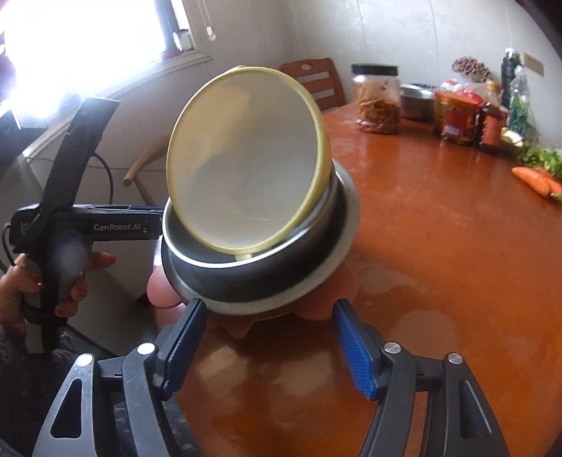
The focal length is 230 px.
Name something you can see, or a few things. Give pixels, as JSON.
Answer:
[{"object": "yellow bowl", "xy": [246, 163]}]

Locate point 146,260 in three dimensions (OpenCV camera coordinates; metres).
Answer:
(-0.658, 0.148, 0.978)

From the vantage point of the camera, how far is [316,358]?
13.2 cm

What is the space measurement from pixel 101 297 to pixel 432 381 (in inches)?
46.63

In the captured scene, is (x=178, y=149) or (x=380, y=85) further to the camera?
(x=380, y=85)

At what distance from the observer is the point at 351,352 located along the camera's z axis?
0.084m

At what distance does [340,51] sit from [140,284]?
1.673m

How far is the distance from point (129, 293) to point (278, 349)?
3.723 feet

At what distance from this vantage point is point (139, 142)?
77.7 centimetres

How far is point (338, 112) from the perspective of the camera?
0.517 m

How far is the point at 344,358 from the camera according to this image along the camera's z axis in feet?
0.421

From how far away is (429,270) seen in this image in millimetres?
162

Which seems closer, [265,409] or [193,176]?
[265,409]

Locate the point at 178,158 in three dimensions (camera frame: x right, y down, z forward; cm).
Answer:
(-7.0, -5.0, 14.2)

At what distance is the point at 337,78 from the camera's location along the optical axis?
1110 mm

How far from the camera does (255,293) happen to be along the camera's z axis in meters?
0.116

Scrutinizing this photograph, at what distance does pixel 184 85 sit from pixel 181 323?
1.068 metres

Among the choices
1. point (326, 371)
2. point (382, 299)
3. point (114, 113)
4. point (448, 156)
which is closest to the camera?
point (326, 371)
